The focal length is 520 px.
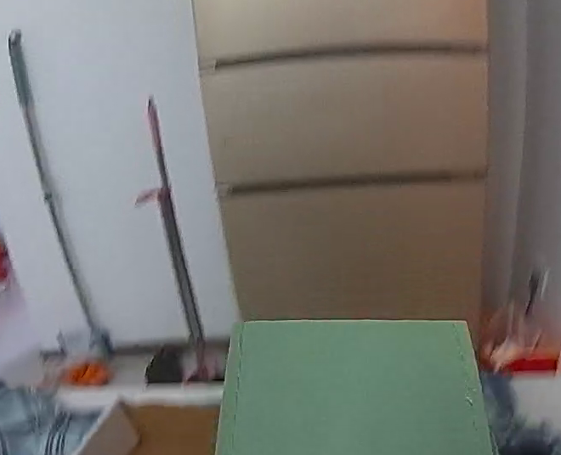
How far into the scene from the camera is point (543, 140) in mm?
1259

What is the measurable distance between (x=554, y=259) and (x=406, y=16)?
751mm

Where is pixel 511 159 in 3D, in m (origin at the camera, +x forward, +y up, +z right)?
(1.460, 0.232, 0.675)

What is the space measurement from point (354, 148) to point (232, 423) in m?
0.88

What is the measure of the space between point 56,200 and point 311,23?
3.652 feet

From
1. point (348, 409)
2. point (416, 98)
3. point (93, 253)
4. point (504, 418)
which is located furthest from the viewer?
point (93, 253)

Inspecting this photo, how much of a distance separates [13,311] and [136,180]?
4.222ft

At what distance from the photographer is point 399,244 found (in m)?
1.02

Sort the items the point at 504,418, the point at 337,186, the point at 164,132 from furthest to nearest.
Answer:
the point at 164,132 > the point at 337,186 > the point at 504,418

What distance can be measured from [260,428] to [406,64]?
0.89m

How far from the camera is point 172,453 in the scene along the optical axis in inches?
13.07

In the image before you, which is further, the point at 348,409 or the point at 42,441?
the point at 42,441

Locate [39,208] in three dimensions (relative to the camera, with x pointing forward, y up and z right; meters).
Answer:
(1.655, 0.105, -0.817)

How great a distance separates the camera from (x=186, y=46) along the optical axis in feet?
4.69

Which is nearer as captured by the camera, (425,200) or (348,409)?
(348,409)

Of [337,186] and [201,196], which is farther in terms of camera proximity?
[201,196]

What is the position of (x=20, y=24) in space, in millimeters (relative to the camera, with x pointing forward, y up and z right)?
(1431, 689, -823)

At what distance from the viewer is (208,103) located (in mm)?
972

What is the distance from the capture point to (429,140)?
0.95m

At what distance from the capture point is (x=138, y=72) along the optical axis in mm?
1469

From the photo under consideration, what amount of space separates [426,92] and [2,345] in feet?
6.65

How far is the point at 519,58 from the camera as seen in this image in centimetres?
135.1

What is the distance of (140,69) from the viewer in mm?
1466
